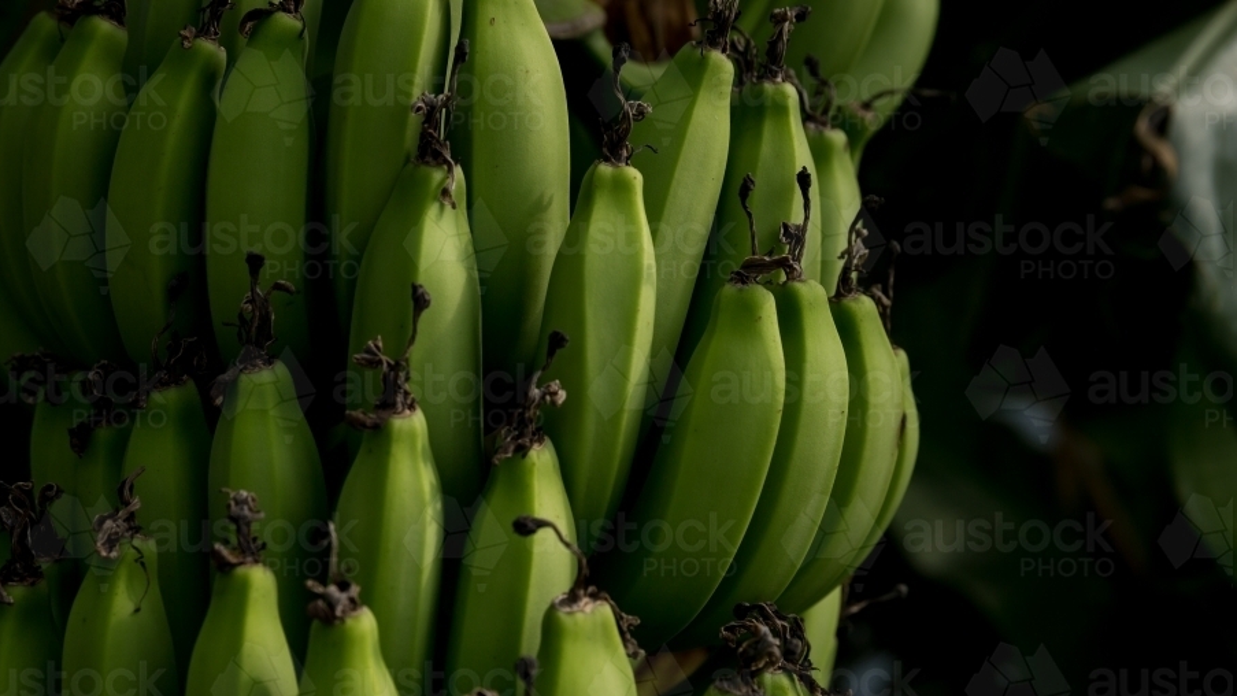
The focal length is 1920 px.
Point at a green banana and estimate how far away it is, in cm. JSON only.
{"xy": [604, 324], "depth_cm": 64.7}
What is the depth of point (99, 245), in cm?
68.7
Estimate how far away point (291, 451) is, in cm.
64.1
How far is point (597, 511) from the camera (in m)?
0.66
